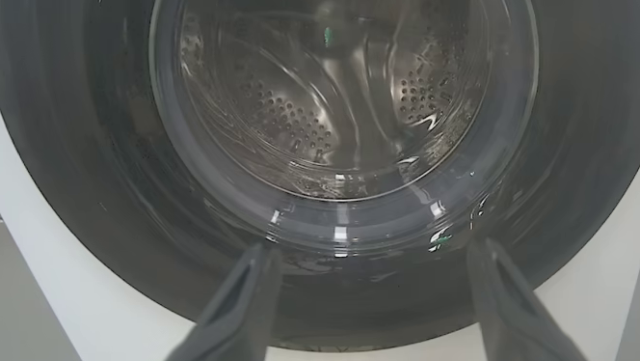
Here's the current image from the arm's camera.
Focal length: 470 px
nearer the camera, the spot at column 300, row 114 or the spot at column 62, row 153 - the spot at column 62, row 153
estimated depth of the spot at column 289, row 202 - 454 millimetres
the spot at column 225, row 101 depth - 409 millimetres
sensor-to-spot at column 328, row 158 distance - 450 millimetres
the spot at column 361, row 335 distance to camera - 446 millimetres
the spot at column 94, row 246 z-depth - 395 millimetres
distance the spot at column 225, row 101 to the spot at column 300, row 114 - 64 millimetres
